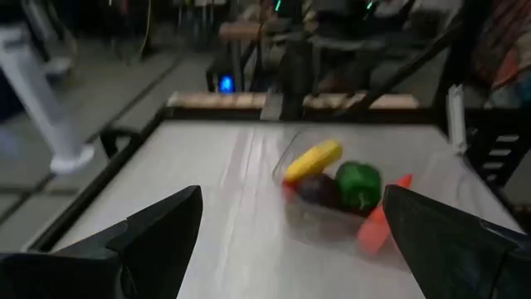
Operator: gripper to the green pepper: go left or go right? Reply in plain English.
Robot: Relative to the gripper, the green pepper is on the right.
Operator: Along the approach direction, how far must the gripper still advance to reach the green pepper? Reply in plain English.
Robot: Along the gripper's pointing direction, the green pepper lies ahead of the fingertips by 27 cm.
